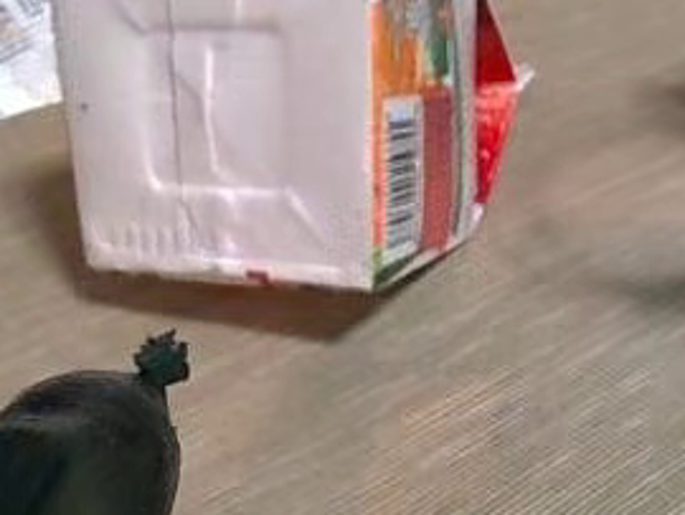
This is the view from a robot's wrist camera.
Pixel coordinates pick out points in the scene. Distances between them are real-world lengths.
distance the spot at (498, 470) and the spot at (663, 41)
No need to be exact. 21 cm
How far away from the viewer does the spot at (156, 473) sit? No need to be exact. 10 cm
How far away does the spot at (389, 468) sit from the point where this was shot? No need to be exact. 18 cm
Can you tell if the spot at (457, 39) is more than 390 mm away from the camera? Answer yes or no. no
